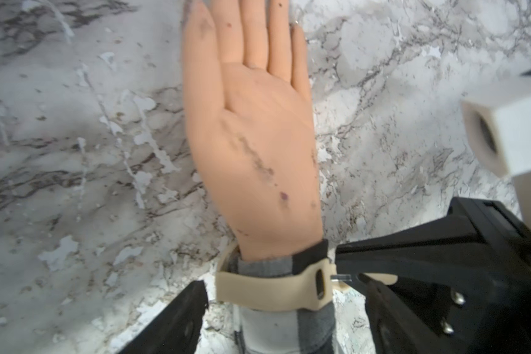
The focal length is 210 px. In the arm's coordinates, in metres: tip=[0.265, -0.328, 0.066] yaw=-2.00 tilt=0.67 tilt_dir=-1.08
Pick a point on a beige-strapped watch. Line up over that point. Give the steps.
Beige-strapped watch: pixel (267, 288)
Where the gripper would land: (276, 282)
Offset right in the picture ≈ -0.004 m
Offset up in the picture ≈ -0.003 m
Picture right, in the arm's axes = (cos(yaw), sin(yaw)) = (cos(-2.00), sin(-2.00)) = (-0.416, -0.909)
Picture up, in the arm's axes = (-sin(yaw), cos(yaw)) = (0.909, -0.416)
Move = offset right · picture right + offset up · picture up = -0.004 · (-0.416, -0.909) + (-0.003) · (0.909, -0.416) = (-0.001, 0.005) m
New position = tip + move = (0.265, -0.328) + (-0.001, 0.005) = (0.264, -0.323) m
Length of the move = √((-0.001)² + 0.005²) = 0.005 m
Lined up before the move (within 0.02 m)? 0.005 < 0.02, so yes
